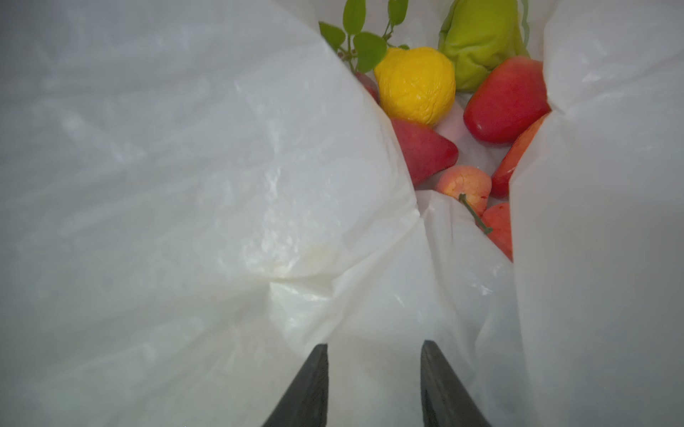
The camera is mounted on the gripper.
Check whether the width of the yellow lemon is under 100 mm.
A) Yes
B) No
A) Yes
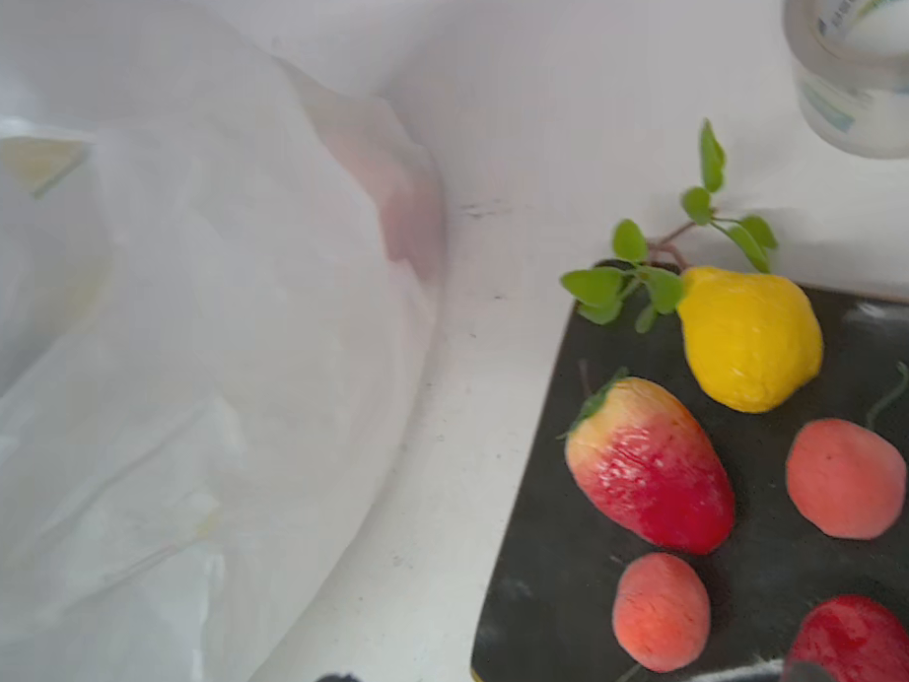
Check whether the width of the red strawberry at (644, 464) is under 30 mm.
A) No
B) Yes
A) No
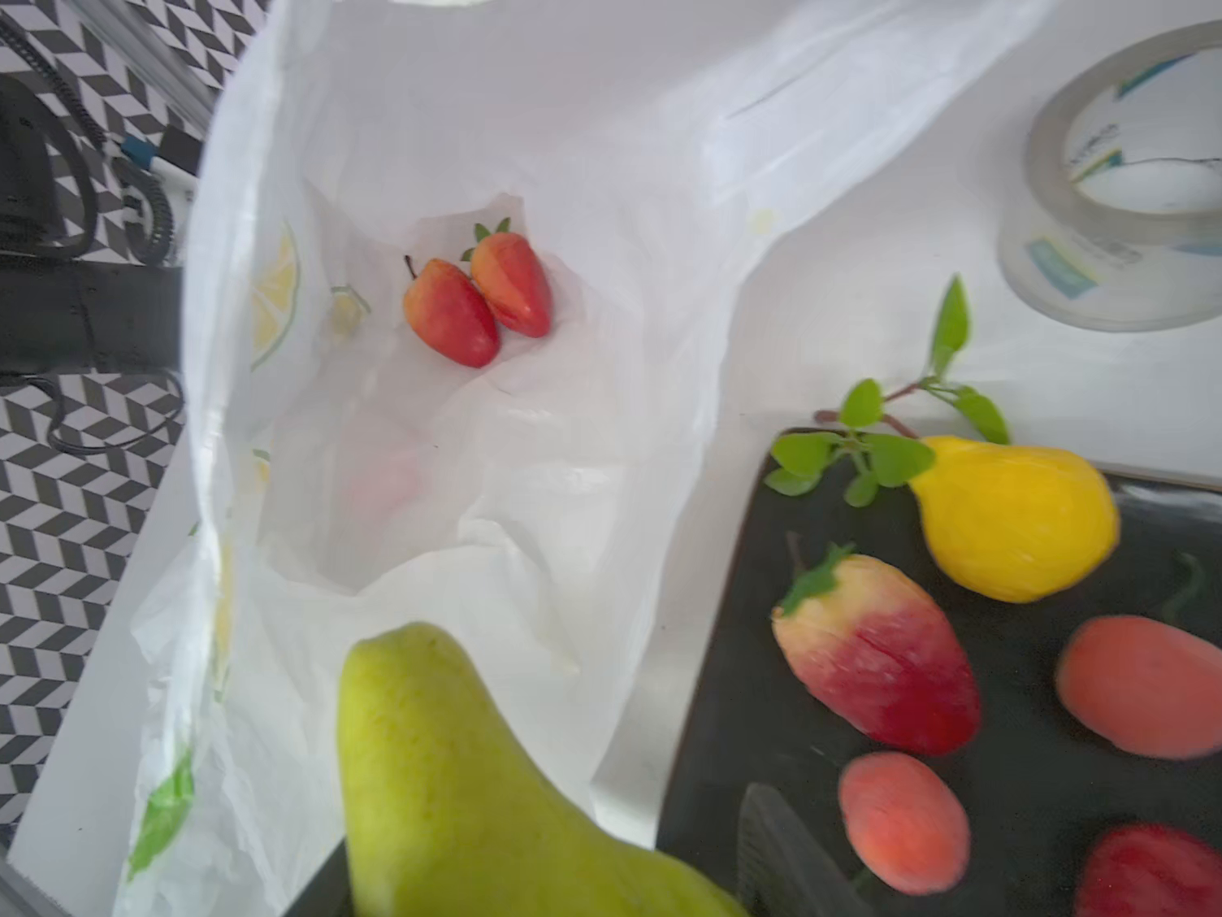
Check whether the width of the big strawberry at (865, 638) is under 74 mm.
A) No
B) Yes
B) Yes
